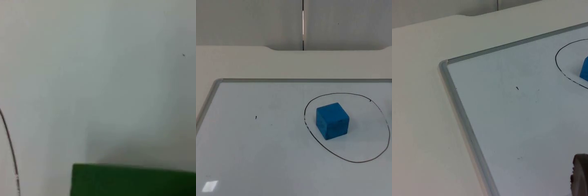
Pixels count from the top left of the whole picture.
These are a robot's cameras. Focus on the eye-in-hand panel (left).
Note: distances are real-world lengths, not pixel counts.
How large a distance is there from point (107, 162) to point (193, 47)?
81mm

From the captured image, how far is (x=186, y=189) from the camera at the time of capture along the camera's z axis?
0.353ft

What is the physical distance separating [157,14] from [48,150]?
101mm

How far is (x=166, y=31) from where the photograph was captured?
177mm

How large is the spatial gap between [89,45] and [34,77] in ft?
0.125

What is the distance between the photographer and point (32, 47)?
18.7 centimetres

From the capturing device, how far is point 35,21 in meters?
0.191

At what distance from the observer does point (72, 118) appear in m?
0.173

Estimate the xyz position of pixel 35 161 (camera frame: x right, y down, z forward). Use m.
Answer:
(-0.035, 0.036, 0.171)

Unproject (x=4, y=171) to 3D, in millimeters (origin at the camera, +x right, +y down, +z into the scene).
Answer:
(-53, 42, 172)

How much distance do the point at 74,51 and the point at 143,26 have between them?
0.143ft

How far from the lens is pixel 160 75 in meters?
0.171

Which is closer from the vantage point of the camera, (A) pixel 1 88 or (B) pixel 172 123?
(B) pixel 172 123

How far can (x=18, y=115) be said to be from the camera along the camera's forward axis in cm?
17.8

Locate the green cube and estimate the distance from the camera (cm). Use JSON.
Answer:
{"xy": [137, 195], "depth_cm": 10.9}

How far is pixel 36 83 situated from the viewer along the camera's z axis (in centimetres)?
18.2
